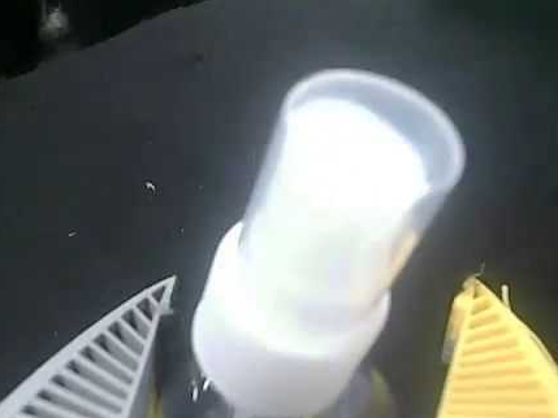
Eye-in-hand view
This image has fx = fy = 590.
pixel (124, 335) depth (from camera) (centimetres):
11.0
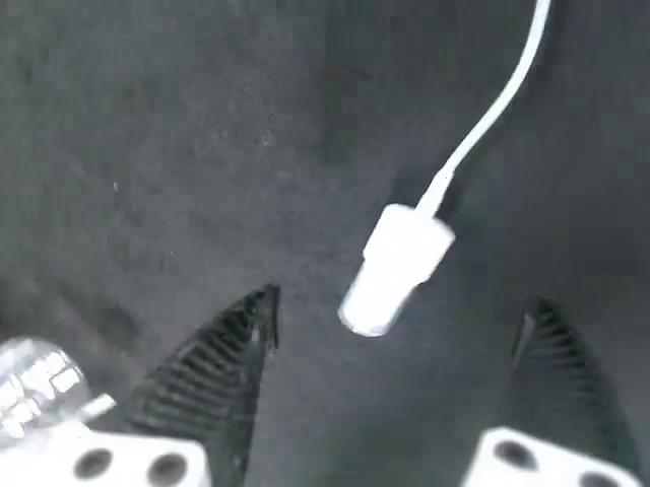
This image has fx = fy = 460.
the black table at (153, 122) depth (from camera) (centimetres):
14.4
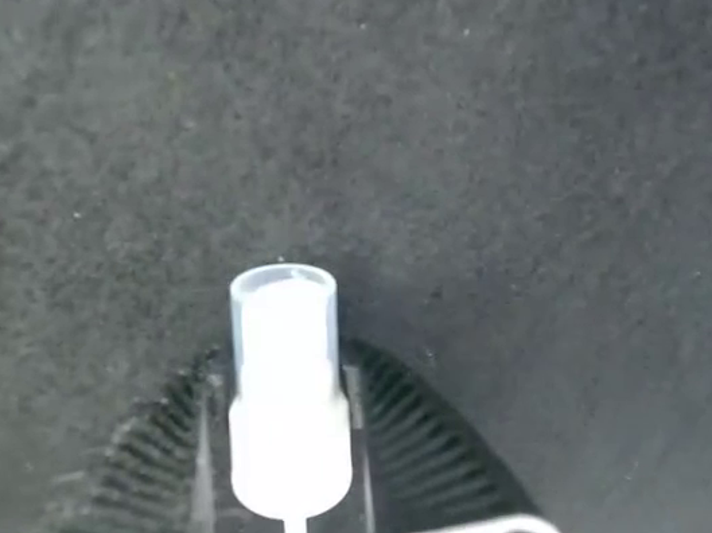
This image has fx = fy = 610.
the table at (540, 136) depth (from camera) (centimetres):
12.0
